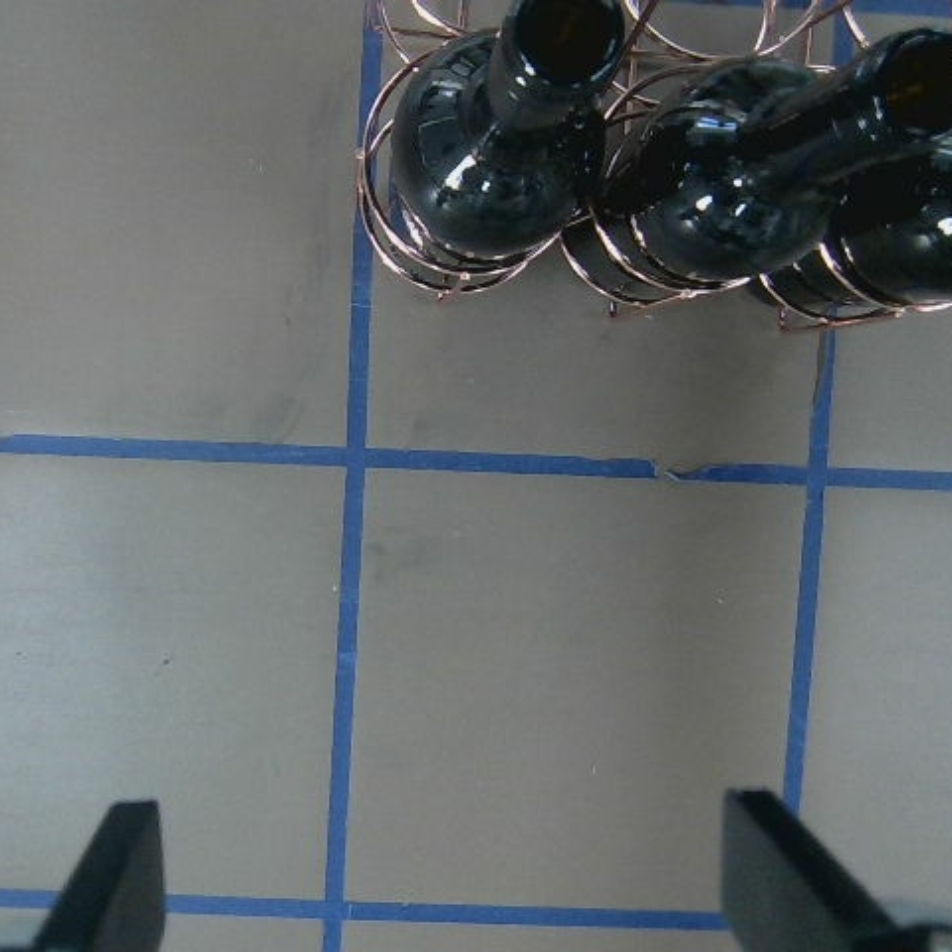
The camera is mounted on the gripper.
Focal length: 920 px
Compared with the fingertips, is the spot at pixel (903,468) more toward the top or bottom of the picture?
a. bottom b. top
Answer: b.
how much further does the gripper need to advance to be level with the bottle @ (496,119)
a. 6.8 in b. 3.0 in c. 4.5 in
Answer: c.
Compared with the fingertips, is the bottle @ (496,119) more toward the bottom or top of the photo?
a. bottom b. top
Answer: b.
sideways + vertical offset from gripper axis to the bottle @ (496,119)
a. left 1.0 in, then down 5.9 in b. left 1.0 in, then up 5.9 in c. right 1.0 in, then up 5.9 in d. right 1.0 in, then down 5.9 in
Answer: c.
